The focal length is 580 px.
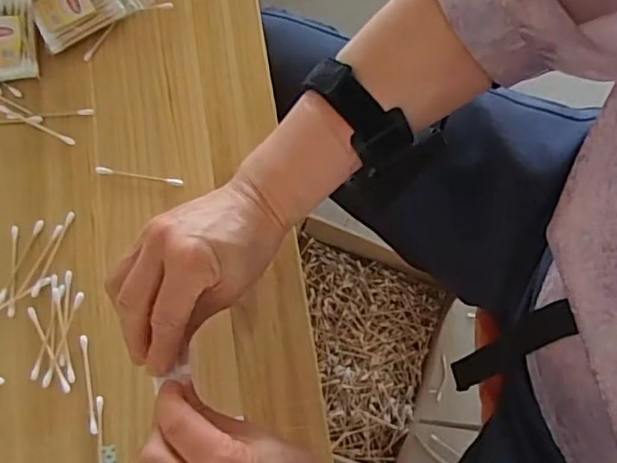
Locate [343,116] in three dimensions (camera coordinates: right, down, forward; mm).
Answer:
(20, -68, 346)

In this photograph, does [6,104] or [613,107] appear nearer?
[613,107]

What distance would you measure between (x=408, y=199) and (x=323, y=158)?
0.422 feet

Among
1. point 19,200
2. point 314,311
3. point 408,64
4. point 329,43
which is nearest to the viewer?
point 408,64

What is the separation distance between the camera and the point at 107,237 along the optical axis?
1.489 feet

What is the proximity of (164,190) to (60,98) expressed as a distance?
123mm

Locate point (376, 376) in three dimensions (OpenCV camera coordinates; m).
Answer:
(0.104, 0.221, 0.886)

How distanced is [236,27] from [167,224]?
0.260 meters

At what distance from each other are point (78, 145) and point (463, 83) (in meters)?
0.310

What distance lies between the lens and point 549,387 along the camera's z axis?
36.5cm

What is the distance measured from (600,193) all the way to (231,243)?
0.642 feet

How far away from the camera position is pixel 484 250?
448 millimetres

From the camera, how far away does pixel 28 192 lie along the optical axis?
46.2cm

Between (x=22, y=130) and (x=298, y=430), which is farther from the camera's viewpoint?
(x=22, y=130)

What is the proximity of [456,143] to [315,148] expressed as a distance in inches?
6.11

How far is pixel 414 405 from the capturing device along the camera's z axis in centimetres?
87.3

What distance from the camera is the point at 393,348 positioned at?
2.968ft

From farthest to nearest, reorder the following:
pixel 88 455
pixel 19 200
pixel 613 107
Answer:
pixel 19 200 > pixel 88 455 > pixel 613 107

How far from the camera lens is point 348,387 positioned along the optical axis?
0.878 m

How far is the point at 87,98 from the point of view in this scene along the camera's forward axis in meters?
0.488

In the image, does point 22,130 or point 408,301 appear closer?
point 22,130

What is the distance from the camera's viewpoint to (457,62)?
1.101 ft

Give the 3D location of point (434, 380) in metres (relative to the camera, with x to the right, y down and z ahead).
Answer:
(0.195, 0.232, 0.906)
